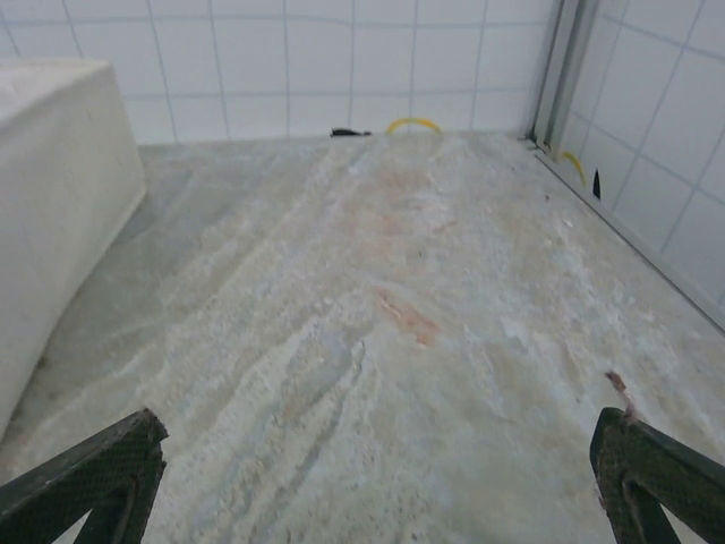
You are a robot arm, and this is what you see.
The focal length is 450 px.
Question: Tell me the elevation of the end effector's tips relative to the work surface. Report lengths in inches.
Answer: 3.9

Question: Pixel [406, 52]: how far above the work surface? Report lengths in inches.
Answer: 3.0

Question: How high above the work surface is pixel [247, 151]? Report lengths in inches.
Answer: 0.0

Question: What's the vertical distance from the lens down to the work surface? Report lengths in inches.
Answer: 7.3

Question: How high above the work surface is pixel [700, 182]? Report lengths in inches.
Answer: 1.2

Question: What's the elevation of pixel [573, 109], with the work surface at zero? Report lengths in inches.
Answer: 0.9

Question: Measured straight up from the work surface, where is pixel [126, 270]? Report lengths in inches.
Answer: 0.0

